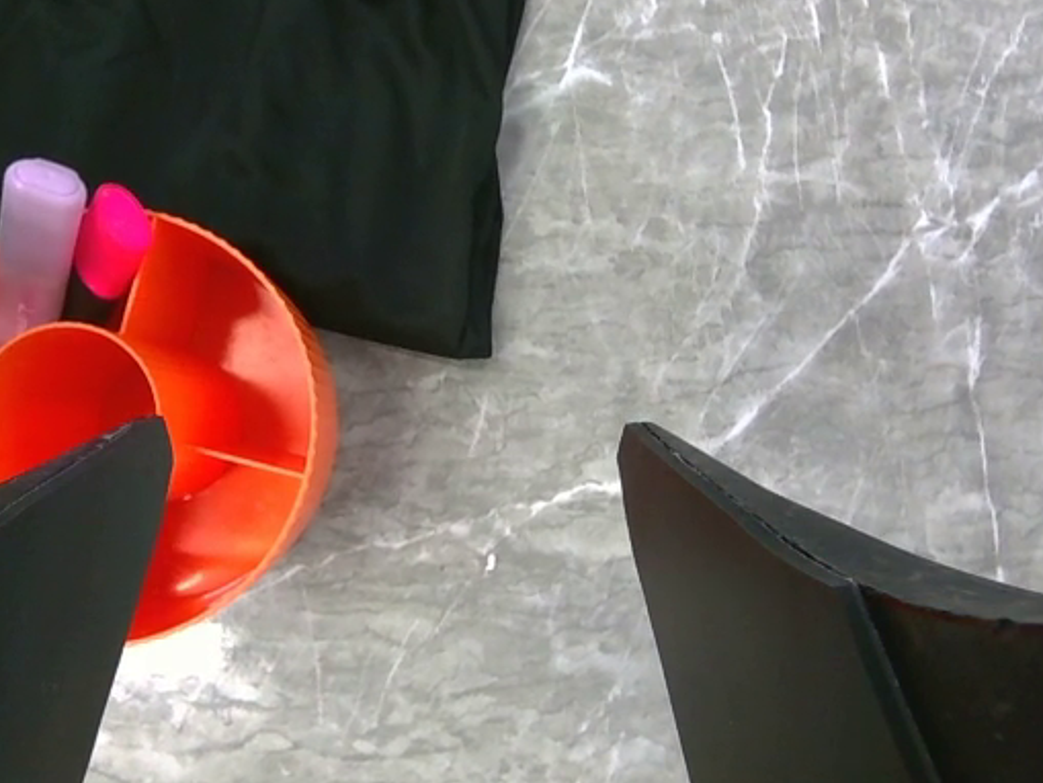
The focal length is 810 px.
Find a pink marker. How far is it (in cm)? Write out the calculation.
Pixel: (111, 246)
Opposite edges: (76, 247), (138, 267)
Size in pixels = sqrt((138 - 76)^2 + (267 - 247)^2) = 65 px
Actual size ≈ 2.1 cm
Distance from the camera = focal length * actual size / size in pixels = 810 * 2.1 / 65 = 26.2 cm
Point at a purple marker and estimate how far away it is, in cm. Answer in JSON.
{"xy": [44, 195], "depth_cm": 24.3}
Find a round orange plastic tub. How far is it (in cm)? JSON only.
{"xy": [212, 353], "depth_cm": 34.4}
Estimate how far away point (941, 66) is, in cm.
37.3
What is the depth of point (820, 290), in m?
0.363
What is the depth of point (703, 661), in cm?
10.6
